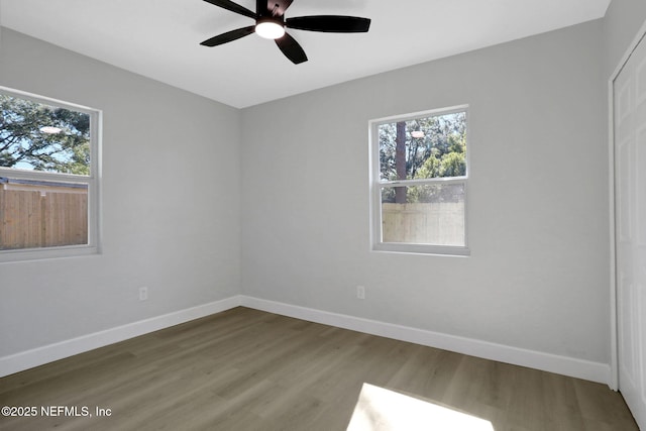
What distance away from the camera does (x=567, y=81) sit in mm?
2527

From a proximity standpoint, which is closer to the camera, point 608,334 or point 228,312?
point 608,334

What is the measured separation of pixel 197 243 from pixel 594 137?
399cm

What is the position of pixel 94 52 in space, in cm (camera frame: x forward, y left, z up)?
(297, 206, 147)

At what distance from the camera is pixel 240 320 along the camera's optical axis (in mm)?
3891

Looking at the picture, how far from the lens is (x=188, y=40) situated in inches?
109

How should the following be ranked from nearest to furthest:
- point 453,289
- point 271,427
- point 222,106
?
point 271,427
point 453,289
point 222,106

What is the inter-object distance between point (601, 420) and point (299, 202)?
124 inches

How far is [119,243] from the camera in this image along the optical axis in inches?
129

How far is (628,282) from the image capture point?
202 cm

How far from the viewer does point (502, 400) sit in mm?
2199

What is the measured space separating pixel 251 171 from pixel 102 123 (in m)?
1.77

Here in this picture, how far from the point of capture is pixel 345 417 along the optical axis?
2.03 m

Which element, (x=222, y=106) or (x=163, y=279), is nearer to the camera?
(x=163, y=279)

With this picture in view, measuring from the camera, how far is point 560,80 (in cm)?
255

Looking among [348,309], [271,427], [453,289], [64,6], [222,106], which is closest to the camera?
[271,427]

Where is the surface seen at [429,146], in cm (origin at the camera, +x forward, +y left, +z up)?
(323, -105, 67)

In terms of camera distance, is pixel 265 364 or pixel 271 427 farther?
pixel 265 364

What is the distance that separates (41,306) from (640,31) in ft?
14.6

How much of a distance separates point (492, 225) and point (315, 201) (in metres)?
1.88

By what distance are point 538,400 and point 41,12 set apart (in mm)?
4394

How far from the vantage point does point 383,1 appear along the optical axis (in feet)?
7.41

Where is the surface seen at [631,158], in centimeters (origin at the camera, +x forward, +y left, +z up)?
(193, -181, 33)
